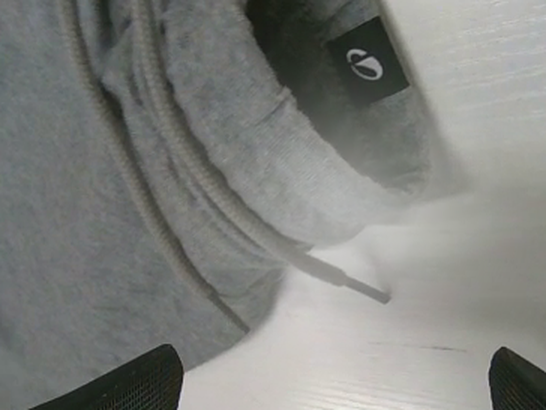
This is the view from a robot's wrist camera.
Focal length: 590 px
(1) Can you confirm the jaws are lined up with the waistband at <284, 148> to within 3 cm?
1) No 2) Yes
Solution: 1) No
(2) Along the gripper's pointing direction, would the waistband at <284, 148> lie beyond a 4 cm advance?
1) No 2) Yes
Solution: 1) No
